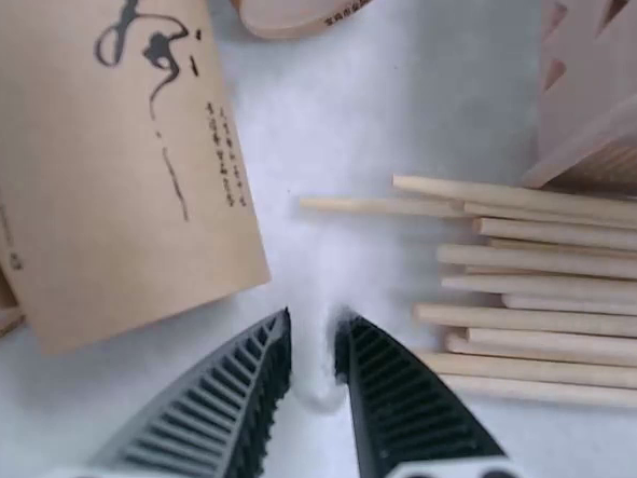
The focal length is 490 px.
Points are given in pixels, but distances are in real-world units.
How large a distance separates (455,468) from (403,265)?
8.2cm

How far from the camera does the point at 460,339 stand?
0.148 metres

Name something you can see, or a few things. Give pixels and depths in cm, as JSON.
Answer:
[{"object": "chopsticks", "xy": [543, 298], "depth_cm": 14.8}]

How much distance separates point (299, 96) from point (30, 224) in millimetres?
90

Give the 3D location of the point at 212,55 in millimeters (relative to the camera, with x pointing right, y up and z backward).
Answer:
(-27, 47, -126)

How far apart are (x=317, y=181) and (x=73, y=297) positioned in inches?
3.21

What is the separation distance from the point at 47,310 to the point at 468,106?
13.3 cm

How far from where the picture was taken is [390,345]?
125 mm

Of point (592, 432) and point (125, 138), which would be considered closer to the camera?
point (125, 138)

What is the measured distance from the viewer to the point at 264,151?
16.0 cm

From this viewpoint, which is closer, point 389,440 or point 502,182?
point 389,440

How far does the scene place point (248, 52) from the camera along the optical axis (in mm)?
161

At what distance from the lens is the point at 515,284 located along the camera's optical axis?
0.146 m

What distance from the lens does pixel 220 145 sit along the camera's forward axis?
122mm

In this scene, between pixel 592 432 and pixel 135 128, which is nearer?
pixel 135 128

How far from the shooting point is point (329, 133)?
16.0cm

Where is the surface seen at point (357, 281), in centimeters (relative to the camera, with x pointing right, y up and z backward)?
(1.2, -1.3, -15.7)

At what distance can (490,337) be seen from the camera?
0.146m
